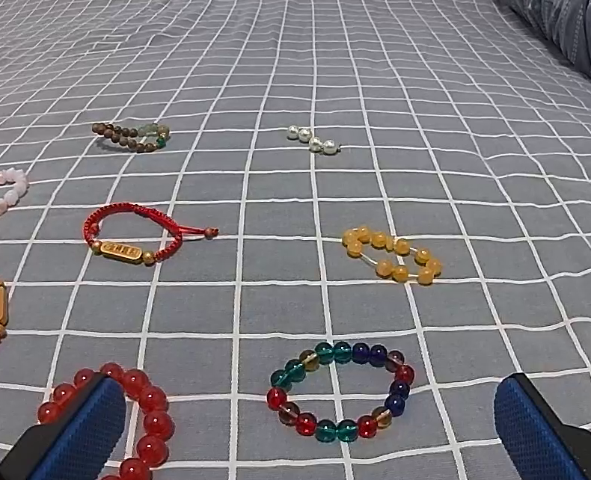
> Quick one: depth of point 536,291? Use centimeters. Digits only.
25.9
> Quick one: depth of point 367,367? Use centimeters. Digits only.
22.5
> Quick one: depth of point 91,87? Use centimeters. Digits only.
49.9
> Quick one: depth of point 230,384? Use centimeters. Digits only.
21.4
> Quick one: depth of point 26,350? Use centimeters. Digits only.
22.1
